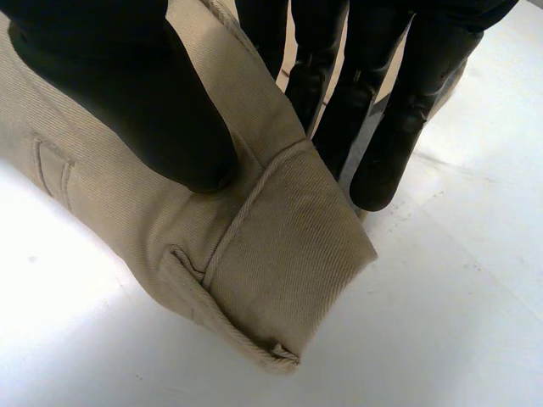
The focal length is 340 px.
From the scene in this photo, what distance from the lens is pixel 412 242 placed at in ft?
0.60

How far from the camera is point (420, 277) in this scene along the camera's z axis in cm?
17.0

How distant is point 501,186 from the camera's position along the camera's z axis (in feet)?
0.75

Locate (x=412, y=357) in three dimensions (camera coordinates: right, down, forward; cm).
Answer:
(6.3, 6.9, 14.6)

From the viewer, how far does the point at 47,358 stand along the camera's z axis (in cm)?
11.5

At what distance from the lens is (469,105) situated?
0.924ft

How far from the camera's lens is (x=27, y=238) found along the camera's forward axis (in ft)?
0.45

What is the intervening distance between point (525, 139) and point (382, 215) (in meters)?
0.18

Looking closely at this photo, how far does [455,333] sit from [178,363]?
0.13 m

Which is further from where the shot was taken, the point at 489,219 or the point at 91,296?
the point at 489,219

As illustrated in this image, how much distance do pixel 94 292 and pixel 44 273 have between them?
2.1cm

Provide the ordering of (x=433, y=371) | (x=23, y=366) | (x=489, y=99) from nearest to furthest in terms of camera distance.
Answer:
(x=23, y=366) < (x=433, y=371) < (x=489, y=99)

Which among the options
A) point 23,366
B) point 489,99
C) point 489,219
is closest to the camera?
point 23,366

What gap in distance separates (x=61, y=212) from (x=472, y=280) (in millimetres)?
205

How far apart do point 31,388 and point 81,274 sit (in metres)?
0.04

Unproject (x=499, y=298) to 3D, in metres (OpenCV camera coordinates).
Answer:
(0.122, 0.051, 0.175)

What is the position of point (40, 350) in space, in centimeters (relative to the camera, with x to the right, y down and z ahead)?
(-8.0, 5.3, 11.6)

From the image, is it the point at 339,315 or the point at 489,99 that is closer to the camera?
the point at 339,315

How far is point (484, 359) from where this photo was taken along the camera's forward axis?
15.3 centimetres

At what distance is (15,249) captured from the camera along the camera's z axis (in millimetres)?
132

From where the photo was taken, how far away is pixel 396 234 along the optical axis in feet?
0.60

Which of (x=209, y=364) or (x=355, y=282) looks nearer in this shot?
(x=209, y=364)

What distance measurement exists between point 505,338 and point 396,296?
5.8cm
